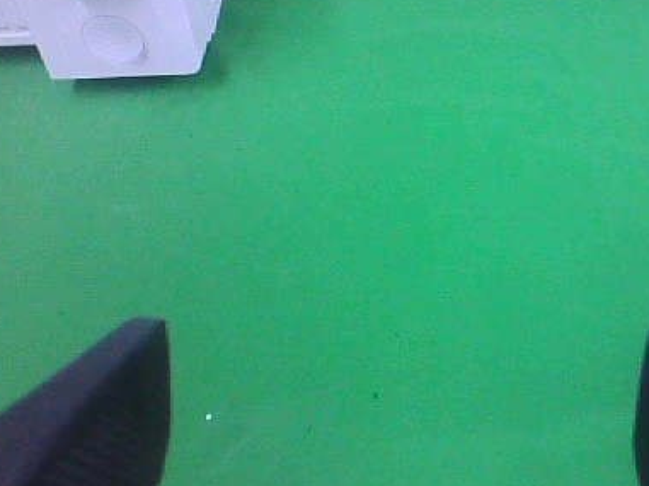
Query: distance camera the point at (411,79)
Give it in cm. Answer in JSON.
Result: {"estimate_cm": 53.0}
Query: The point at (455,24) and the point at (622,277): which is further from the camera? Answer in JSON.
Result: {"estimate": "point at (455,24)"}
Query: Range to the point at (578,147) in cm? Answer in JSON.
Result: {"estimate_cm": 48.0}
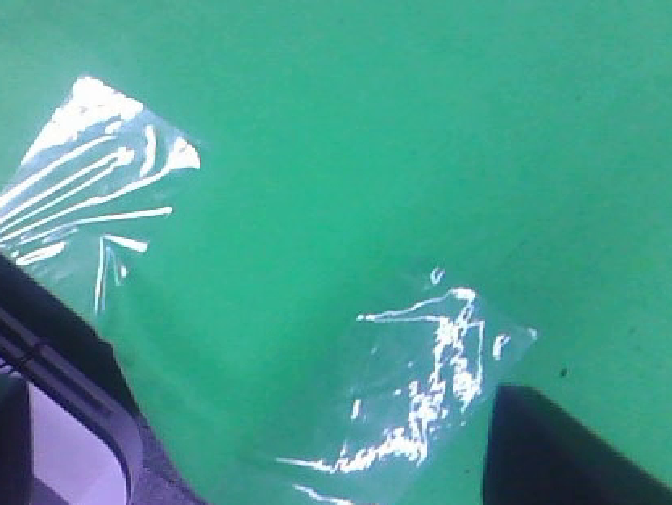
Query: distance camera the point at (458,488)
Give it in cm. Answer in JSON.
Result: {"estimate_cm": 32.8}
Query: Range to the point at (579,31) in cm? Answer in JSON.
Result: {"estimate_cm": 32.8}
